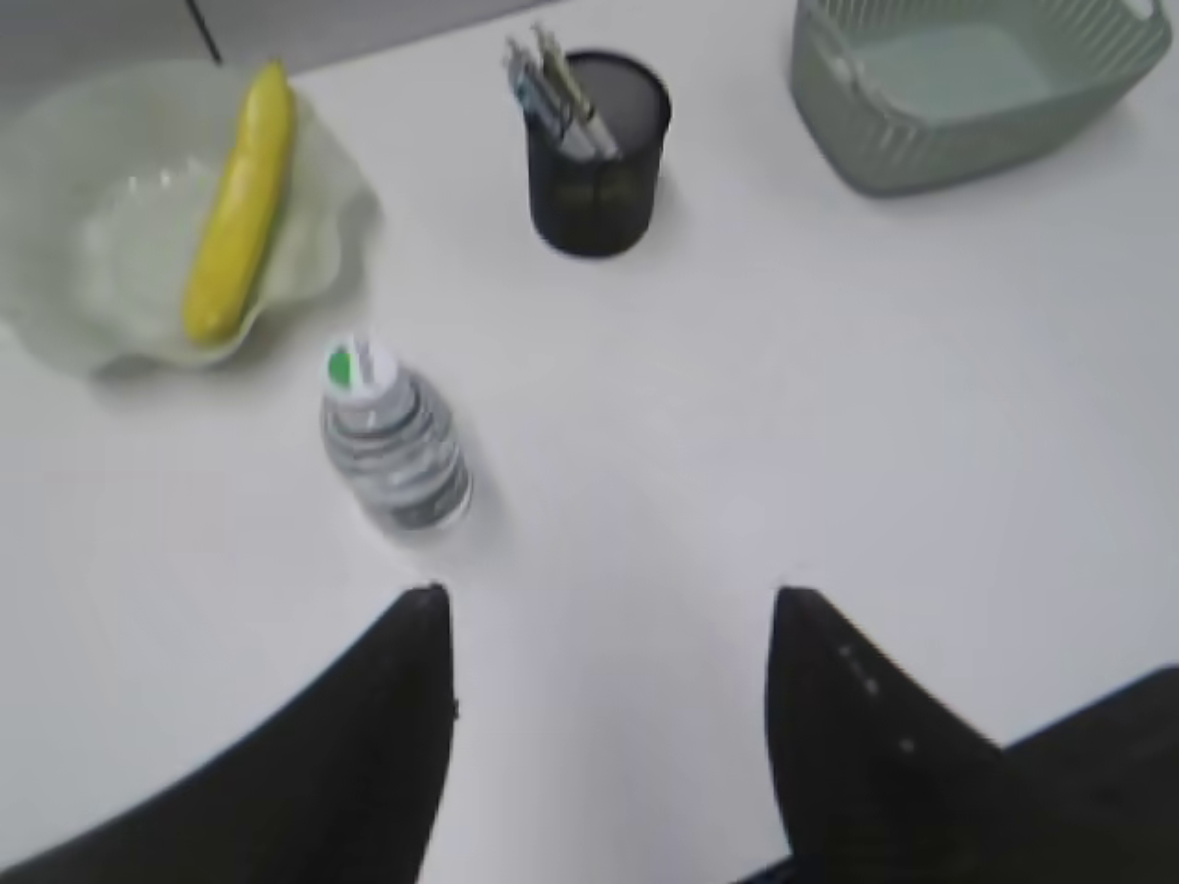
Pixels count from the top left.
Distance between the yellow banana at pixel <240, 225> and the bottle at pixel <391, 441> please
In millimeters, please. around 218 mm
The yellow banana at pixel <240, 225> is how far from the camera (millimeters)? around 513 mm
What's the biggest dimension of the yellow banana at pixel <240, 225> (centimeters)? around 16.9 cm
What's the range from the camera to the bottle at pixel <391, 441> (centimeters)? around 36.9 cm
